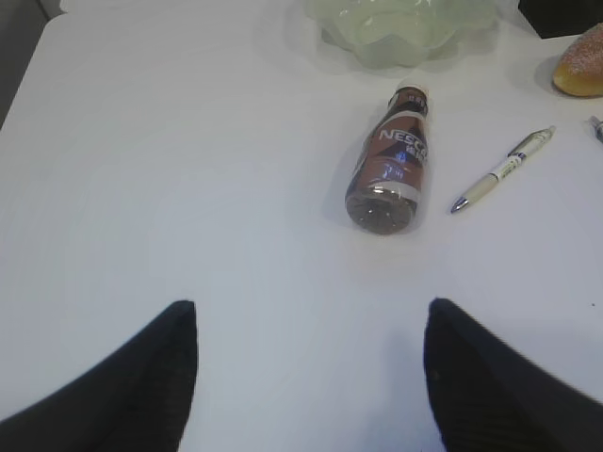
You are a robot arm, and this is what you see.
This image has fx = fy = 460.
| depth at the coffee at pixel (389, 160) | 37.0 centimeters |
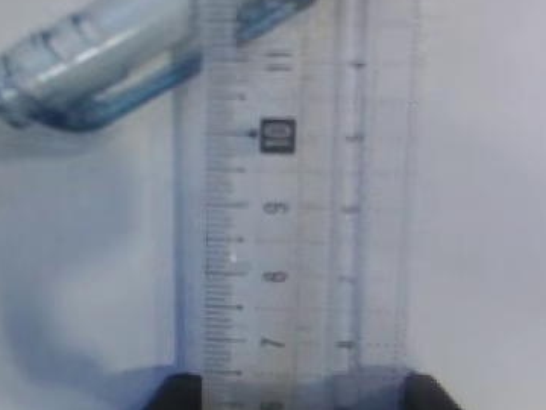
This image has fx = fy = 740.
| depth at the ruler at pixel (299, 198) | 10.7 centimeters |
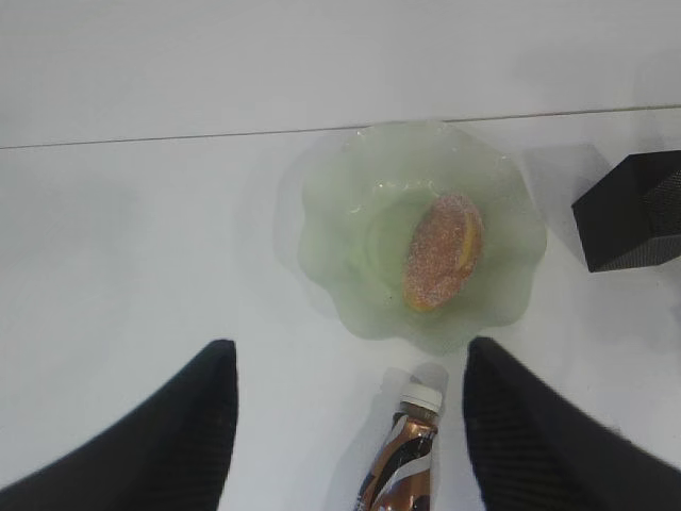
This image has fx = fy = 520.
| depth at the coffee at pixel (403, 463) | 40.8 centimeters |
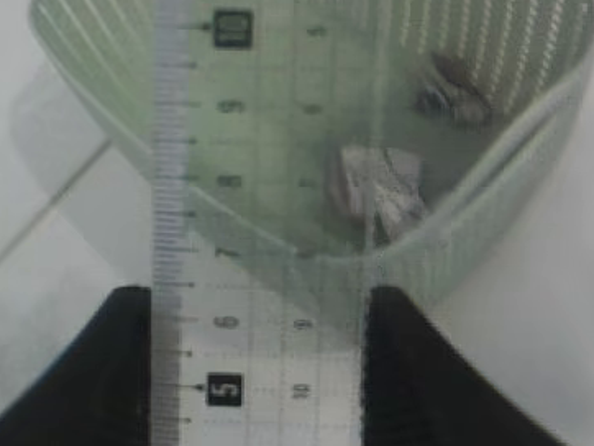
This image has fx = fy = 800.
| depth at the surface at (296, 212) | 10.8 centimeters |
